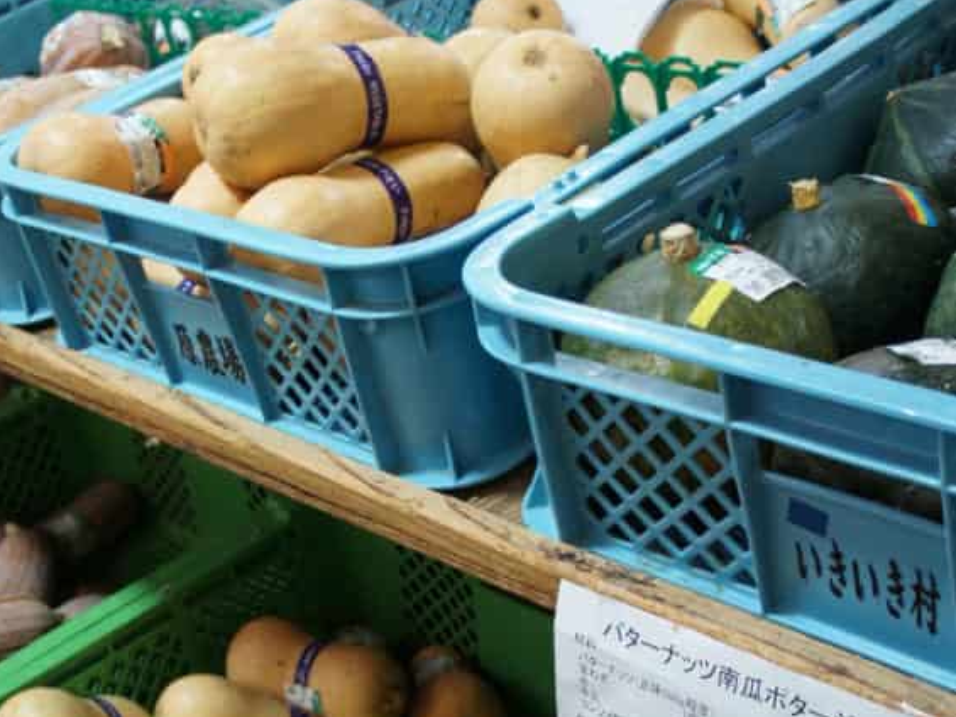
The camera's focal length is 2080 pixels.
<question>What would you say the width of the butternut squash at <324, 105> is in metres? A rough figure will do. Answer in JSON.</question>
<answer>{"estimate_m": 0.1}</answer>
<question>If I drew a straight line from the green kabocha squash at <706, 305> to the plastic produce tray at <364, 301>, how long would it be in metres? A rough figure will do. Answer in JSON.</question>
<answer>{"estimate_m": 0.3}</answer>
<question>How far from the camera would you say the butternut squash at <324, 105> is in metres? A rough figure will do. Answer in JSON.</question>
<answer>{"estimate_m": 1.6}</answer>
